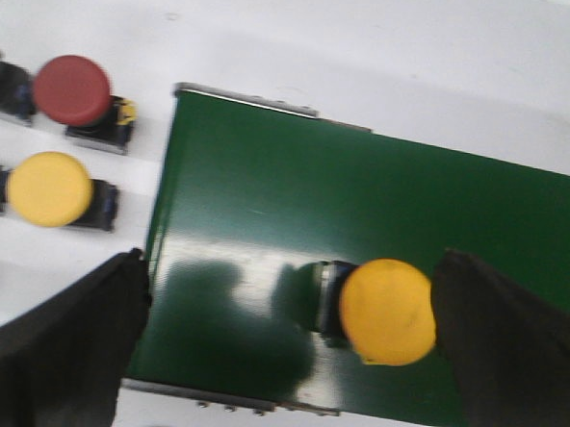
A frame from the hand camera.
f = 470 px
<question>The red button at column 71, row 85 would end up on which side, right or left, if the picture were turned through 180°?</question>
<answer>Right</answer>
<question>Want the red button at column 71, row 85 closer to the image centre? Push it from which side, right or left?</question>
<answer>Left</answer>
